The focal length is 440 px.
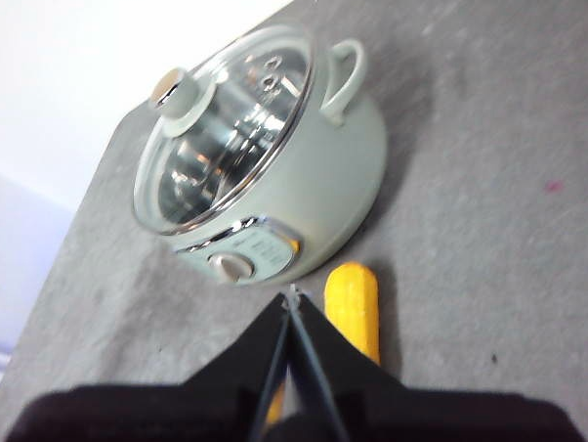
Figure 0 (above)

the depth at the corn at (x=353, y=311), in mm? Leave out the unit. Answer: 340
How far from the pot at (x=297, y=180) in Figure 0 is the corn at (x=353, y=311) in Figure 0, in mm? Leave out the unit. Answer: 111
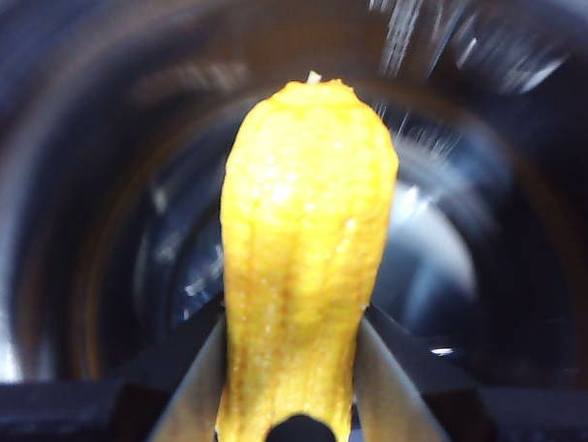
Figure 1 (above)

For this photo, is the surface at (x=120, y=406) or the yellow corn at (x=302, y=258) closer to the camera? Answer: surface at (x=120, y=406)
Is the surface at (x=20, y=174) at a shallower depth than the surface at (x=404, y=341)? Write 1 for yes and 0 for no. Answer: 0
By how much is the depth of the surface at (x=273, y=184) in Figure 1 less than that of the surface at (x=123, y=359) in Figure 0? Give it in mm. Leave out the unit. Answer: 516
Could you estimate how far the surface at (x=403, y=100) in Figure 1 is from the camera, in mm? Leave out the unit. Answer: 197
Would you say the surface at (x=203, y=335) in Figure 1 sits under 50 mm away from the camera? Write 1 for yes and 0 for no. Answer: 0
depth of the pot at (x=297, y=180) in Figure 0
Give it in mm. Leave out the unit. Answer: 347
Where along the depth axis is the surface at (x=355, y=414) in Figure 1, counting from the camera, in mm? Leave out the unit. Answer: 104
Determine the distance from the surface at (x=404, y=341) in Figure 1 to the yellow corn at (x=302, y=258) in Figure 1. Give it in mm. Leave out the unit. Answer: 31
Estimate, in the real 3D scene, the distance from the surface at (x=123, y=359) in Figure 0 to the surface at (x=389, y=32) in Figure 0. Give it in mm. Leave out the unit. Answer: 551
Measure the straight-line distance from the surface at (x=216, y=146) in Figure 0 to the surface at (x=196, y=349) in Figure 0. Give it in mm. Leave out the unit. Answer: 234
